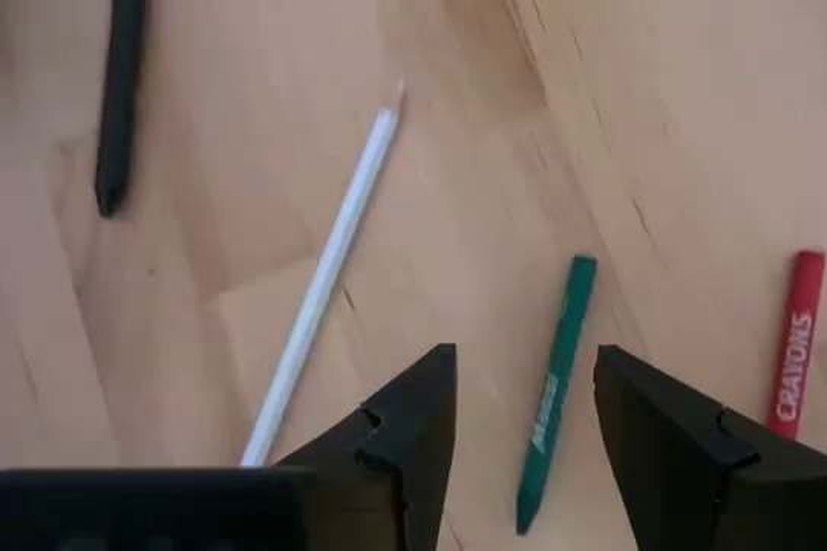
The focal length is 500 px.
### To get the tool pointing straight at the red crayon, which way do I go and by how much? Reply in plain English.
Approximately 8.9cm to the right and 0.7cm up.

### What is the projected distance from the fingertips to the red crayon along the approach direction? Reply in plain English.
4.8cm in the pointing direction.

